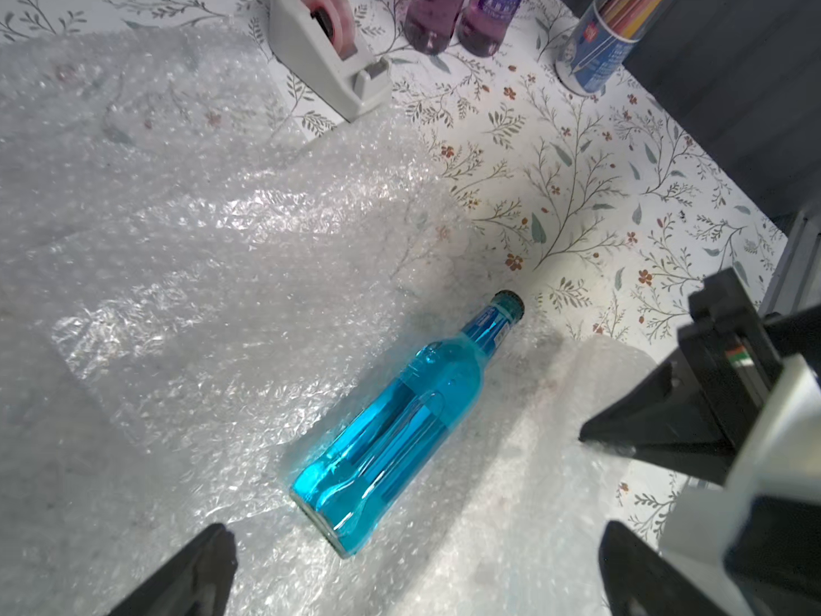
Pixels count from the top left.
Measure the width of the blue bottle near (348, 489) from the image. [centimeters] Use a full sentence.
The blue bottle near (348, 489) has a width of 4.8 cm.
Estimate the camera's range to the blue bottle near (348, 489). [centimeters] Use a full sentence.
Relative to the camera, the blue bottle near (348, 489) sits at a depth of 21.2 cm.
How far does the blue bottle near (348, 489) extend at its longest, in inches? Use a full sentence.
The length of the blue bottle near (348, 489) is about 8.1 in.
